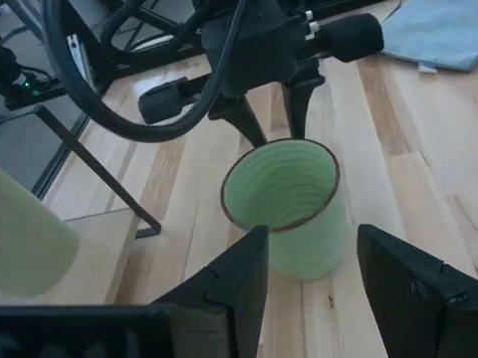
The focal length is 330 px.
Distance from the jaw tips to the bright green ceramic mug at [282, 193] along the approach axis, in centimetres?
Roughly 17.1 cm
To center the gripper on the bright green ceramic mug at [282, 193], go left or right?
Left
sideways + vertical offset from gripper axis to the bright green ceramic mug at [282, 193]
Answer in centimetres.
Left 1.0 cm, down 5.7 cm
